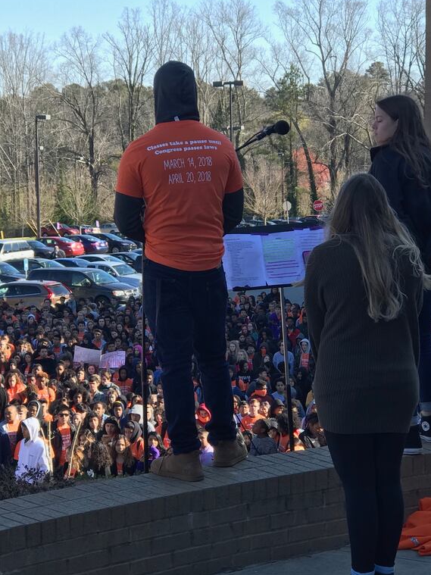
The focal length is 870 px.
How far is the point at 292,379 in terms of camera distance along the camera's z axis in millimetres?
12970

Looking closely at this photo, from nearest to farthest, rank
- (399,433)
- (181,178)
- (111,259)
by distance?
1. (399,433)
2. (181,178)
3. (111,259)

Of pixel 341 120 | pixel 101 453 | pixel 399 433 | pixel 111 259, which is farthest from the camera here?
pixel 341 120

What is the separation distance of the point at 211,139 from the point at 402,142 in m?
0.95

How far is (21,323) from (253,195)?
42.4 meters

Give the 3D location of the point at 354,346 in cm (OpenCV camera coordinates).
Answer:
(52, 22, 324)

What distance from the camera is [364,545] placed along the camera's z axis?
3247 mm

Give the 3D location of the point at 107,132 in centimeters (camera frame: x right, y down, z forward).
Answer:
(-920, -1327, 7406)

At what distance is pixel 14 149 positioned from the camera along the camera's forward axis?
72.5 m

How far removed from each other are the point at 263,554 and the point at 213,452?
1.97 feet

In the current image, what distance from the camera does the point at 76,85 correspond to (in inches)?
2858

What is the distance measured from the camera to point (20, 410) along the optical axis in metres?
10.2

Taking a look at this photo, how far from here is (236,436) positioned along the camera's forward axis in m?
4.51

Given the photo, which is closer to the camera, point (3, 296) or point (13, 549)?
point (13, 549)

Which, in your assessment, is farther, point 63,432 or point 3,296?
point 3,296

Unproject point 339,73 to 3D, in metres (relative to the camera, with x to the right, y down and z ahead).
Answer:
(8.20, -14.15, 57.22)

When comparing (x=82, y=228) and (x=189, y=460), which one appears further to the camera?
(x=82, y=228)

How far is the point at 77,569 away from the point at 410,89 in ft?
168

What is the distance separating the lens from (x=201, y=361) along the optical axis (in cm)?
432

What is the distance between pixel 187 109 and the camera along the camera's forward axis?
4.07 metres

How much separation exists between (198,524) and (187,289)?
109cm

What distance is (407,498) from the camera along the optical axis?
4624 mm

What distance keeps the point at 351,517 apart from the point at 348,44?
56220 millimetres
